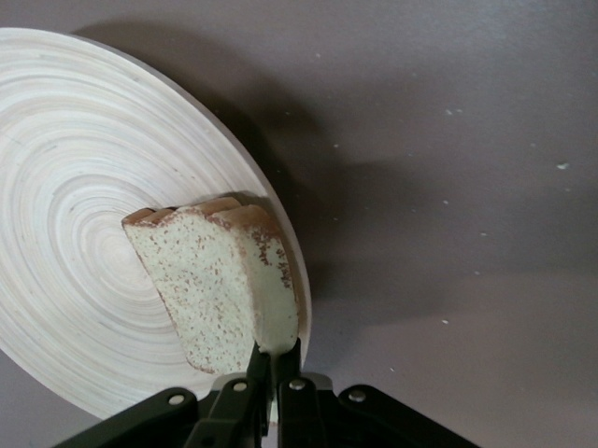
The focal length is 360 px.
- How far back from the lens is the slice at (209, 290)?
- Roughly 18.1 cm.
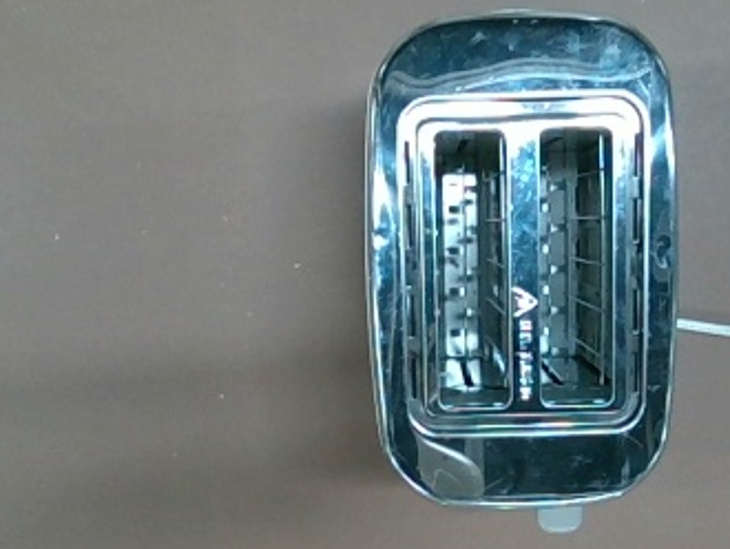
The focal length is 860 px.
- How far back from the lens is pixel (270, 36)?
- Roughly 60.8 cm.
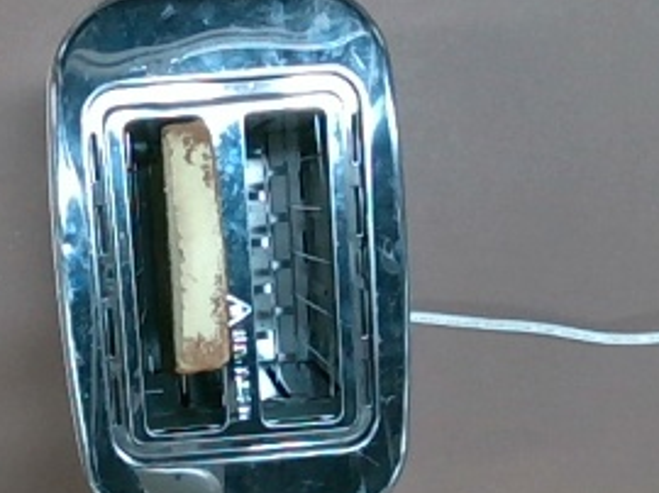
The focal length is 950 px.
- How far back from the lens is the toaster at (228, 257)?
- Roughly 40.4 cm.
